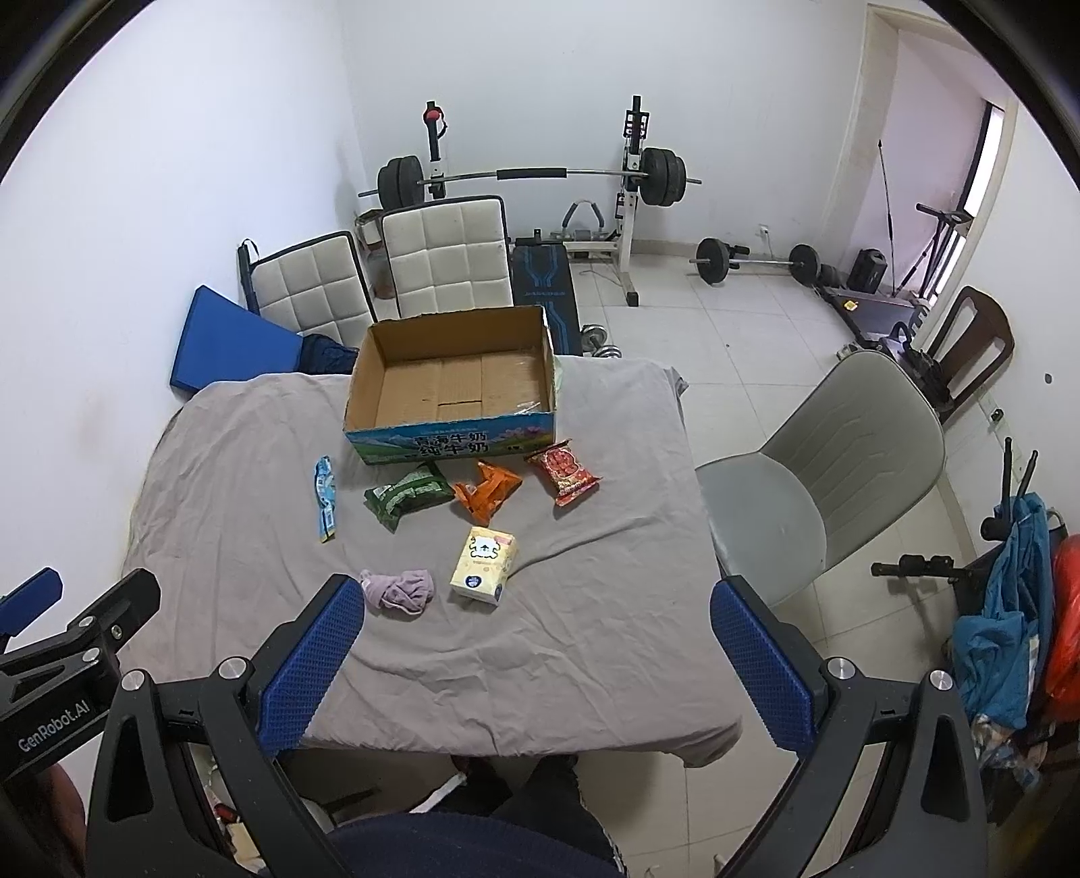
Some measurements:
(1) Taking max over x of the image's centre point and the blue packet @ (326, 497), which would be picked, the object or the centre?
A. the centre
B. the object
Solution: A
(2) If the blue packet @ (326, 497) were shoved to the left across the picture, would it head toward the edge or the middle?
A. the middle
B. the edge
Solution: B
